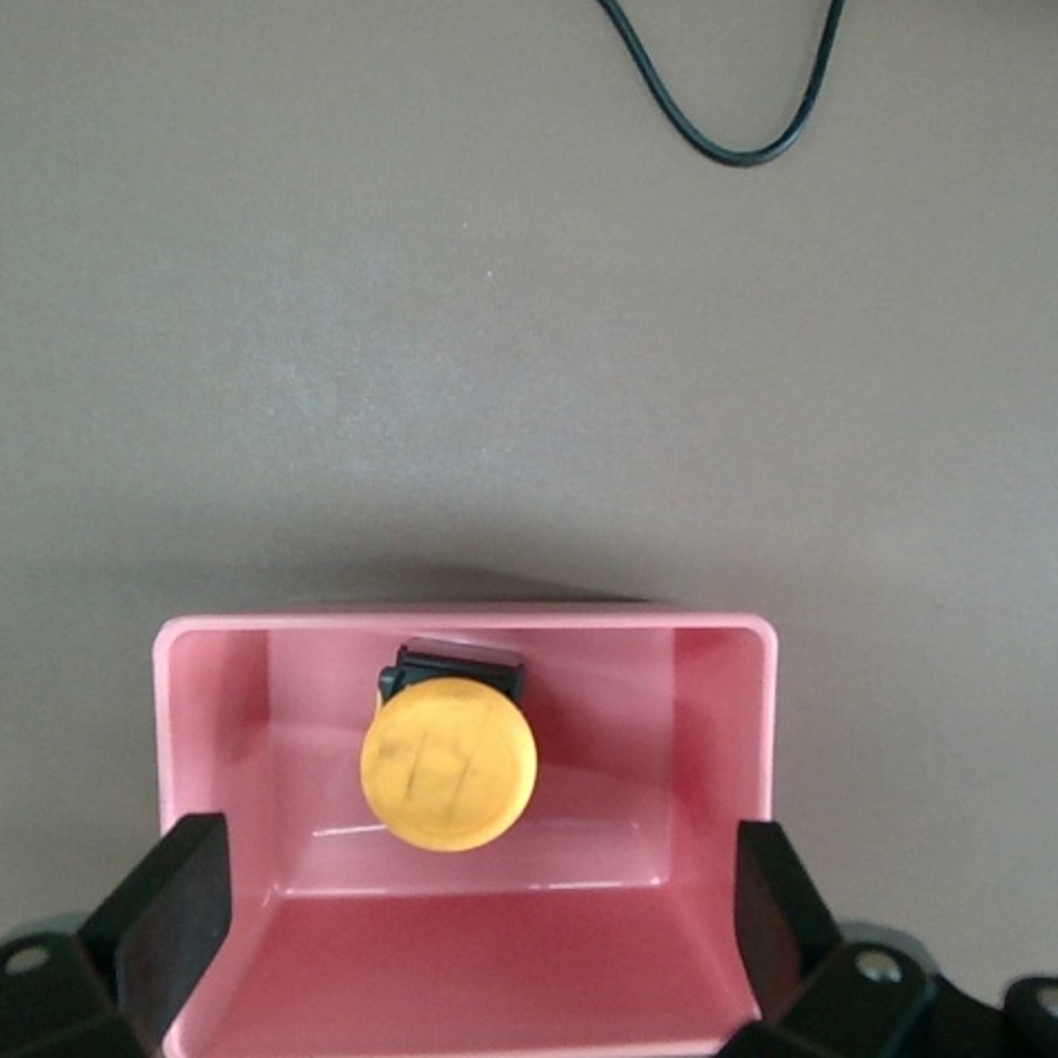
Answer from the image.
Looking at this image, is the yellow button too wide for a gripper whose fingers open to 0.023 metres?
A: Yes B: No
A
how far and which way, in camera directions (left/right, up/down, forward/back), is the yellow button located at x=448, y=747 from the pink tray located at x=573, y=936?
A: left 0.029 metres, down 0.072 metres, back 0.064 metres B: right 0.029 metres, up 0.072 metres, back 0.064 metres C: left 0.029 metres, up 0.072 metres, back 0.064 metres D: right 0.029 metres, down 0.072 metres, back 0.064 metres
C
